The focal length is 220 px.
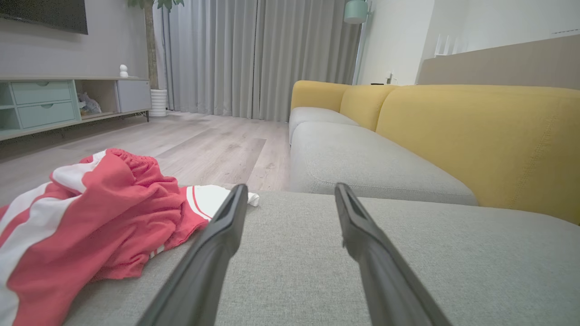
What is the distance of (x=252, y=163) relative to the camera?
1674 mm

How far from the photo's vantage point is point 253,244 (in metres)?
0.29

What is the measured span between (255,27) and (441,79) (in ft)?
9.17

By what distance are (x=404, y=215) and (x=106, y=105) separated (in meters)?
2.73

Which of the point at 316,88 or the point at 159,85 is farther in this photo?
the point at 159,85

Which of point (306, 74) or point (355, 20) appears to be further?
point (306, 74)

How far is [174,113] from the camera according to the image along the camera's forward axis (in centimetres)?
334.7

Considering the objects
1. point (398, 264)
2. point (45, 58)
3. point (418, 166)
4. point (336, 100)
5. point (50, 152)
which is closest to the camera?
point (398, 264)

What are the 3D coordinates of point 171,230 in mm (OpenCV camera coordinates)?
(-144, 70, 268)

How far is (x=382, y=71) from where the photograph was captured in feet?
7.79

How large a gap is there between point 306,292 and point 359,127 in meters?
1.43

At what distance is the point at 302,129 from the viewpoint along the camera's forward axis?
4.496ft

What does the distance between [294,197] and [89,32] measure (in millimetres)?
2878

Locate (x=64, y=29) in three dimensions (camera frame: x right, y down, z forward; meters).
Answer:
(-1.867, -1.192, 1.705)

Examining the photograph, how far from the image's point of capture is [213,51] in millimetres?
3318

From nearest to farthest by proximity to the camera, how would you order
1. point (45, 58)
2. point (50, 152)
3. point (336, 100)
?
1. point (50, 152)
2. point (45, 58)
3. point (336, 100)

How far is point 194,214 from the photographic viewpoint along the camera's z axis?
1.024 feet

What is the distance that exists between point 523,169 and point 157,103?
337.1 cm

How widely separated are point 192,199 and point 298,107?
248.4 centimetres

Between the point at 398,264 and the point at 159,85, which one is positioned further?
the point at 159,85

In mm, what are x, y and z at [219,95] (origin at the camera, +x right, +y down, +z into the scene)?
(-1126, -1241, 3534)

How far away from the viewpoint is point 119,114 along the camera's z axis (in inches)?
82.88

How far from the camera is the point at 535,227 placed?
16.34 inches
